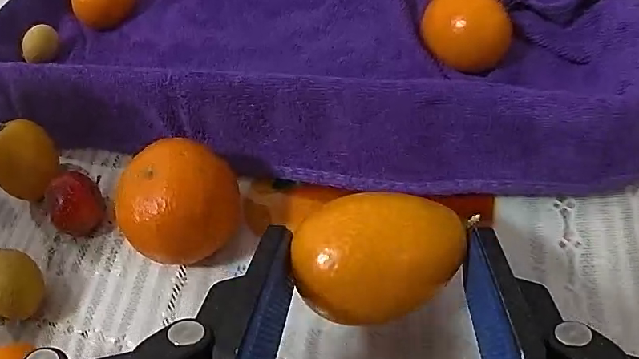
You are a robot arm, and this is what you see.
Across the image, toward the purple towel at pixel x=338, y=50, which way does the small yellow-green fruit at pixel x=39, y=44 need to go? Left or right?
Right

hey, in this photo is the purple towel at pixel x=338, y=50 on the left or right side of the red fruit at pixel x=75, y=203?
Right

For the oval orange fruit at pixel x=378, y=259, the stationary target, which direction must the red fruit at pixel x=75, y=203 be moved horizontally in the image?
Right

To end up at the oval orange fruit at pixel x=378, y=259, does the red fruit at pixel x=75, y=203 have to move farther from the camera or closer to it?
Closer

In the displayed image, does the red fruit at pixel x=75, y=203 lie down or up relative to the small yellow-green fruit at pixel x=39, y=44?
Down

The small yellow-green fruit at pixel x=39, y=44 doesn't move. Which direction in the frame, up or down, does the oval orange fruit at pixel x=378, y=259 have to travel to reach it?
Up

